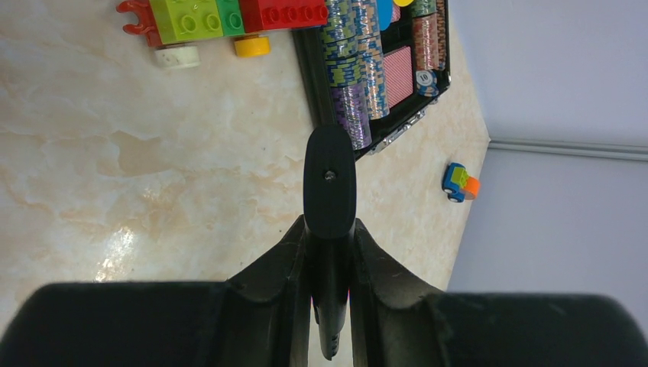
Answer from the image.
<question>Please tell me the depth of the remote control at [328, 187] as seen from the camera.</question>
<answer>3.7 inches</answer>
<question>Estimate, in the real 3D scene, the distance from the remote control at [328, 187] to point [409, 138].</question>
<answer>18.1 inches</answer>
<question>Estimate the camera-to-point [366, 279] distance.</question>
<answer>3.4 inches</answer>
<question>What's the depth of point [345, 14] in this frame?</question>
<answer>11.6 inches</answer>
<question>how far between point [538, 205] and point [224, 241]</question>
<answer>32.9 inches</answer>
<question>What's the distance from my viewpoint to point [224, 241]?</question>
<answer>11.3 inches</answer>
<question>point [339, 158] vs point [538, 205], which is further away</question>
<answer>point [538, 205]</answer>
